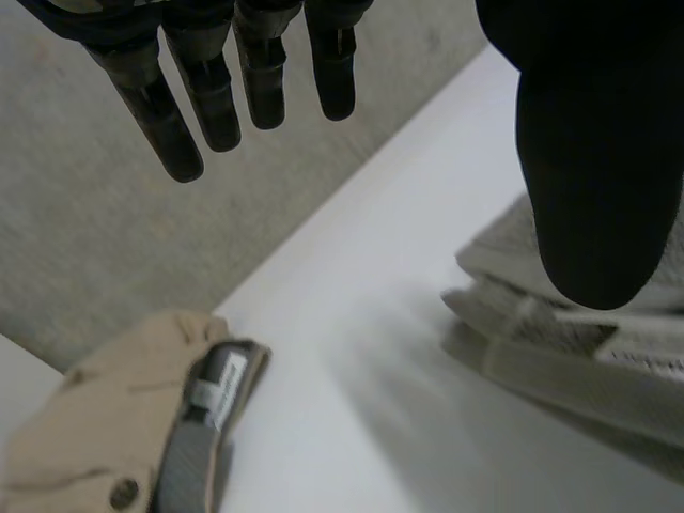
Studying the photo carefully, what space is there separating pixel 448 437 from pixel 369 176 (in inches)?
18.25

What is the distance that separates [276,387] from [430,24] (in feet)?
2.048

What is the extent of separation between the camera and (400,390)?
0.248m

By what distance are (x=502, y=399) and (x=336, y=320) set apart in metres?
0.182

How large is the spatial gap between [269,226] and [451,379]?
0.495 metres

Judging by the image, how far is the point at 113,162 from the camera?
0.588m

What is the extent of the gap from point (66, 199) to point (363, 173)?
0.429 meters

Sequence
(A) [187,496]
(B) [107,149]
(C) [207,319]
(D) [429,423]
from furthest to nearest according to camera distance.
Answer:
(B) [107,149] → (C) [207,319] → (A) [187,496] → (D) [429,423]

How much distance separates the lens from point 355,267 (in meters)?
0.412

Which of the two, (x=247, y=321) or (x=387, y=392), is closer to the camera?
(x=387, y=392)

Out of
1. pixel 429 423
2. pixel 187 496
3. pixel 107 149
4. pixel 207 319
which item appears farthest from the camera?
pixel 107 149

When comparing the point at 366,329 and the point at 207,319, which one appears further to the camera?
the point at 207,319

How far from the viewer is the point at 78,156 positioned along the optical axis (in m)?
0.574

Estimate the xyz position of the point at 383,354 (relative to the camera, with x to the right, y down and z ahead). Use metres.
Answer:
(0.027, 0.063, 0.283)

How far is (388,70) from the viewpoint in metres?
0.674

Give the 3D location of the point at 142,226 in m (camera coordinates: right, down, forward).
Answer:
(-0.296, -0.051, 0.618)

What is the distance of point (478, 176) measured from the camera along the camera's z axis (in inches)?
14.63

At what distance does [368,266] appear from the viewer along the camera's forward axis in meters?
0.393

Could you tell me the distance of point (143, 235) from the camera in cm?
62.1

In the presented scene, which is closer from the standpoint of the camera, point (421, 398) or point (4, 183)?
point (421, 398)

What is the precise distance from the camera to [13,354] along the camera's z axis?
575 mm

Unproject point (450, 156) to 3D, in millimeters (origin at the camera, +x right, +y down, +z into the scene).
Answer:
(116, -112, 451)

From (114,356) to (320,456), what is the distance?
284 mm
